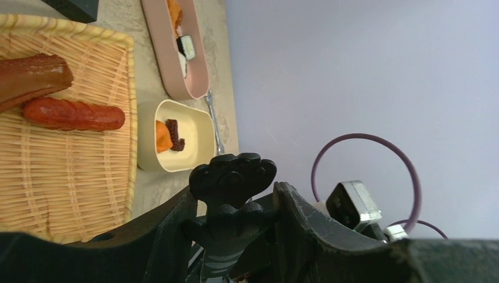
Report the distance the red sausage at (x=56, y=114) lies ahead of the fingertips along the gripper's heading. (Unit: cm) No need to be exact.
About 8 cm along the axis.

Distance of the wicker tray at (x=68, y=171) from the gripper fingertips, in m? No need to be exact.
Estimated at 0.20 m.

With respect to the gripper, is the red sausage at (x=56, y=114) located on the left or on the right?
My answer: left.

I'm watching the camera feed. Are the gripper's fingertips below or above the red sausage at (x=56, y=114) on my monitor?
In the image, the gripper's fingertips are below the red sausage at (x=56, y=114).

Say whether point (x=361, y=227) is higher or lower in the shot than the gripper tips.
In the shot, point (x=361, y=227) appears lower than the gripper tips.

